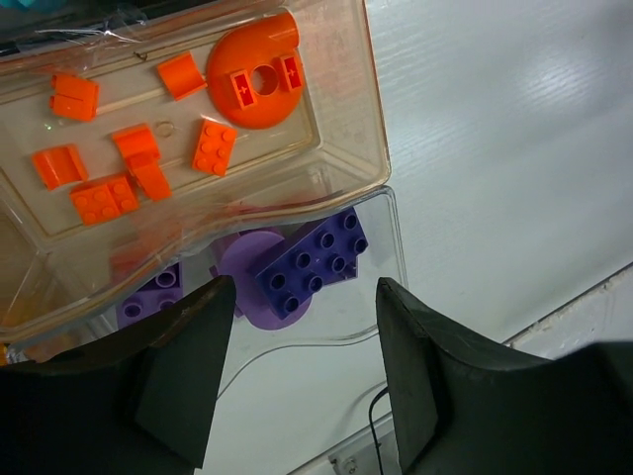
> To pick up the small orange plastic brick at (60,167), how wide is it across? Report lengths in inches. Number only.
0.7
> How far do you reckon the small orange plastic brick at (60,167) is from the purple brick at (317,257)? Report lengths in inches. Number only.
4.8
> Please tell me the depth of the purple brick at (317,257) as seen from the camera. Report lengths in inches. Number only.
7.6
> Can u tell how long the purple brick at (317,257) is
Report lengths in inches. Number only.
2.4
> Give the depth of the small orange plastic brick at (60,167) relative to the camera. Report lengths in inches. Number only.
6.5
